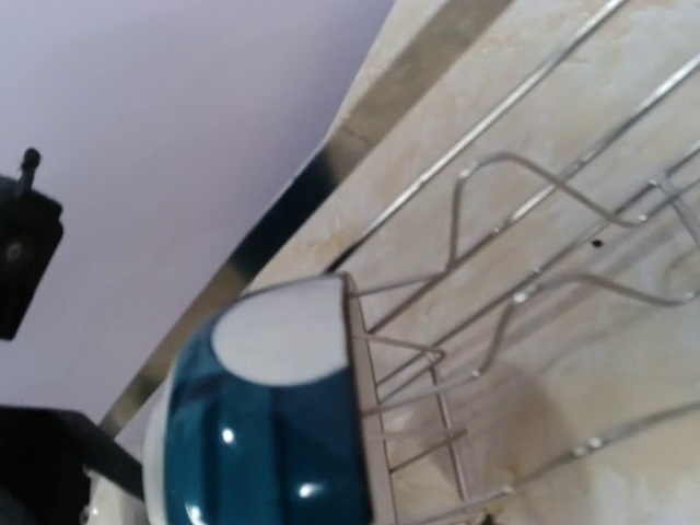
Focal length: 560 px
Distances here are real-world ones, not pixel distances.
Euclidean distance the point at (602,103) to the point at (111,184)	34.0 cm
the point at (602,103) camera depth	21.6 cm
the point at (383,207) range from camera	32.6 cm
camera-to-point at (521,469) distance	19.6 cm
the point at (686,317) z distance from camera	16.3 cm
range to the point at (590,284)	19.8 cm
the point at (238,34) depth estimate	39.8 cm
